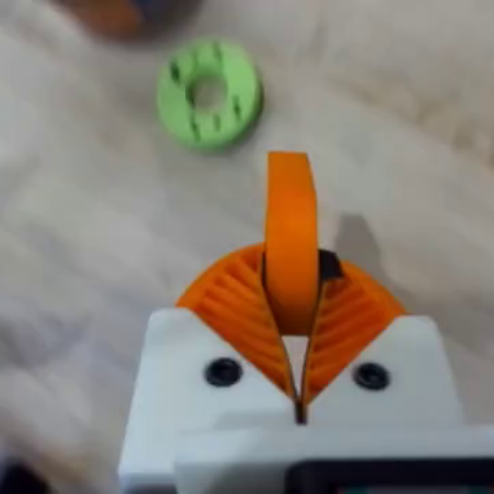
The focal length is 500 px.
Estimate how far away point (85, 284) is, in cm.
44.0
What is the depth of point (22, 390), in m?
0.439
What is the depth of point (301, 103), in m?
0.432
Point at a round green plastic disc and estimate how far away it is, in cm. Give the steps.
Location: (206, 124)
Edges: (185, 48), (232, 142)
Size in pixels = √((232 − 185)² + (142 − 48)²) = 105 px
True size ≈ 8.9 cm
Depth = focal length × true size / size in pixels = 500 × 8.9 / 105 = 42.4 cm
